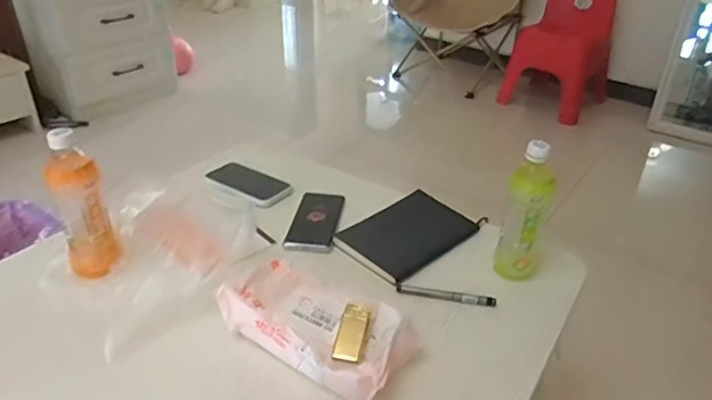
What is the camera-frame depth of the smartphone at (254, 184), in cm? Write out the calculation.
Edge pixels: (212, 170), (284, 198)
Real size across the view ~ 13.8 cm
Size in the image = sqrt((284 - 212)**2 + (198 - 170)**2) = 77 px
Focal length ~ 540 px
Depth = focal length * real size / size in the image = 540 * 13.8 / 77 = 96.8 cm
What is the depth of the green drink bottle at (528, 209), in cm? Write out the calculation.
Edge pixels: (542, 140), (512, 280)
Real size across the view ~ 20.5 cm
Size in the image = sqrt((542 - 512)**2 + (280 - 140)**2) = 143 px
Depth = focal length * real size / size in the image = 540 * 20.5 / 143 = 77.4 cm
